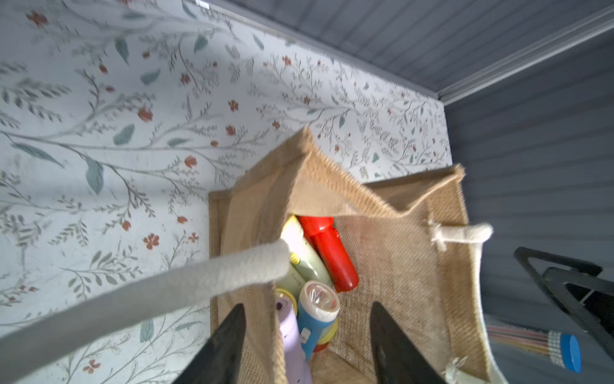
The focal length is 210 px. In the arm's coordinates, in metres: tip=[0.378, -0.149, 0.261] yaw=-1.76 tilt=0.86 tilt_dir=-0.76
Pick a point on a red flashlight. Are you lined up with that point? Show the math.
Red flashlight: pixel (318, 228)
Going straight down, the gripper lands at: (212, 265)
Offset right in the picture ≈ 0.105 m
Offset up in the picture ≈ 0.046 m
Picture right, in the arm's axes = (cos(yaw), sin(yaw)) = (cos(-1.76), sin(-1.76)) = (-0.188, -0.982)
Picture up, in the arm's axes = (-sin(yaw), cos(yaw)) = (0.982, -0.188)
Move = offset right × picture right + offset up × picture up = 0.105 × (-0.188, -0.982) + 0.046 × (0.982, -0.188) = (0.025, -0.112) m
New position = tip + move = (0.378, -0.149) + (0.025, -0.112) = (0.403, -0.261) m
Length of the move = √(0.025² + (-0.112)²) = 0.115 m
Lined up (within 0.02 m)? 0.115 ≥ 0.02, so no
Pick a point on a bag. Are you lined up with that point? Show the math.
Bag: pixel (423, 282)
Going straight down, the gripper lands at: (212, 265)
Offset right in the picture ≈ 0.183 m
Offset up in the picture ≈ -0.011 m
Picture right, in the arm's axes = (cos(yaw), sin(yaw)) = (cos(-1.76), sin(-1.76)) = (-0.188, -0.982)
Picture up, in the arm's axes = (-sin(yaw), cos(yaw)) = (0.982, -0.188)
Move = offset right × picture right + offset up × picture up = 0.183 × (-0.188, -0.982) + (-0.011) × (0.982, -0.188) = (-0.045, -0.178) m
New position = tip + move = (0.378, -0.149) + (-0.045, -0.178) = (0.333, -0.327) m
Length of the move = √((-0.045)² + (-0.178)²) = 0.184 m
Lined up (within 0.02 m)? 0.184 ≥ 0.02, so no
